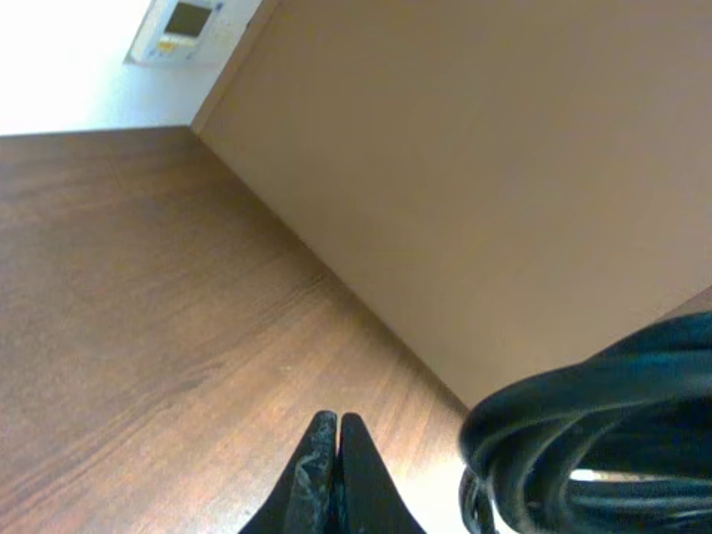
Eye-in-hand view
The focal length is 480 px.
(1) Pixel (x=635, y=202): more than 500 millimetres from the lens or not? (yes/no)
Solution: yes
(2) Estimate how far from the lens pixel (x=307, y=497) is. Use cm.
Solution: Looks like 6 centimetres.
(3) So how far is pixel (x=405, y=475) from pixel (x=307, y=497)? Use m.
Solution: Around 0.69 metres.
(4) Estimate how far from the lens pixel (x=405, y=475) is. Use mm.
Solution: About 688 millimetres.
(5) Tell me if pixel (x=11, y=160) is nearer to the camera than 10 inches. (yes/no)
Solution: no
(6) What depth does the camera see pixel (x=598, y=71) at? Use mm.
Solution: Looks like 713 millimetres.
